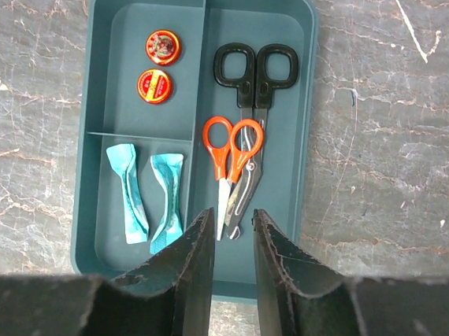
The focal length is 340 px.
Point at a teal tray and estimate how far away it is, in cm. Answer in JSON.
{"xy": [214, 16], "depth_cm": 25.4}
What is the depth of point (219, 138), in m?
0.257
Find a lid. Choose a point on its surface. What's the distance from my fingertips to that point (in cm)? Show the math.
Where the fingertips would meet: at (233, 215), depth: about 15.0 cm
Lid: at (163, 42), depth: about 24.8 cm
Ahead = object depth - fingertip depth = 24.8 - 15.0 = 9.8 cm
Right of the fingertips: about -5.2 cm
Down from the fingertips: about -11.5 cm
Distance = sqrt(ahead^2 + right^2 + down^2) = sqrt(9.8^2 + (-5.2)^2 + (-11.5)^2) = 16.0 cm
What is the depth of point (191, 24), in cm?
25.6
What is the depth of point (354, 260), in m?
0.258
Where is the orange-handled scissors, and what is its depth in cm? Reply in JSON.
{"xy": [218, 153], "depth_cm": 25.3}
